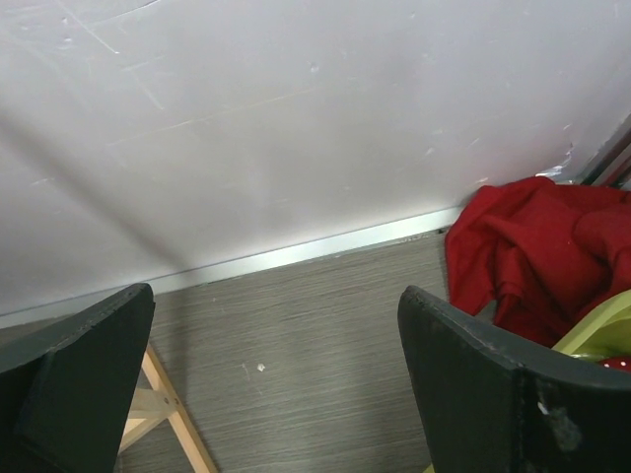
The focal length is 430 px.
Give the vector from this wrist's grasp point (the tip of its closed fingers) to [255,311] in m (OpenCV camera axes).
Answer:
(-0.053, 0.065, 0.331)

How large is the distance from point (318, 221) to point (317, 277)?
6.5 cm

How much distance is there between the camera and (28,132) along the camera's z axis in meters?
0.268

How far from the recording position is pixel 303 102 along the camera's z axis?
0.301 m

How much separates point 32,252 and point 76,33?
27.7cm

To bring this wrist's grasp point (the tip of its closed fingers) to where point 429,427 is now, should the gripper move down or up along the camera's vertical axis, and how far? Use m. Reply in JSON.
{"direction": "down", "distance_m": 0.034}

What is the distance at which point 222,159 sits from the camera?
1.108 ft

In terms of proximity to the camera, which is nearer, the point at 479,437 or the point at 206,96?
the point at 479,437

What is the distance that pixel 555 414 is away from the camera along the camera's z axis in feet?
0.222

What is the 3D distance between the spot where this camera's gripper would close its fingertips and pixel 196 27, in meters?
0.166

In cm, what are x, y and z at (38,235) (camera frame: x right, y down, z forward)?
(-26.1, -0.2, 38.1)

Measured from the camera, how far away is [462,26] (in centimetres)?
27.1

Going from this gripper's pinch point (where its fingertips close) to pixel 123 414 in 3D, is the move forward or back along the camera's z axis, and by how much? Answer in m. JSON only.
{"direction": "back", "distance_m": 0.030}

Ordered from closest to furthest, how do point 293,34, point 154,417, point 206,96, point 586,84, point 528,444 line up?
point 528,444, point 293,34, point 206,96, point 586,84, point 154,417

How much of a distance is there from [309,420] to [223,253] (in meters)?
0.204

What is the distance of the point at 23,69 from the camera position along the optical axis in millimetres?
227

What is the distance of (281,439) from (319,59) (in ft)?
1.156

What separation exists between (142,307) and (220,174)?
0.236m

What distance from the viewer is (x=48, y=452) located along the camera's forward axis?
0.079m

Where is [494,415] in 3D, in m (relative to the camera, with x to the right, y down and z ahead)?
(0.035, 0.035, 0.086)

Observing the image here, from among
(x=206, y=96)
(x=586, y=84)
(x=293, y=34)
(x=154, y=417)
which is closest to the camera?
(x=293, y=34)

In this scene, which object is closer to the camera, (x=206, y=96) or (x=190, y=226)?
(x=206, y=96)

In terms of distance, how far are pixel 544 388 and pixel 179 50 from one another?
24.3 cm

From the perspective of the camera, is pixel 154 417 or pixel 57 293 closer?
pixel 154 417

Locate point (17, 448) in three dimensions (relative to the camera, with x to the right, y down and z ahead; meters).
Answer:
(-0.052, 0.037, 0.069)

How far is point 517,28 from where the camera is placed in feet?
0.929

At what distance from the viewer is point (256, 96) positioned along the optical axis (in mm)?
286
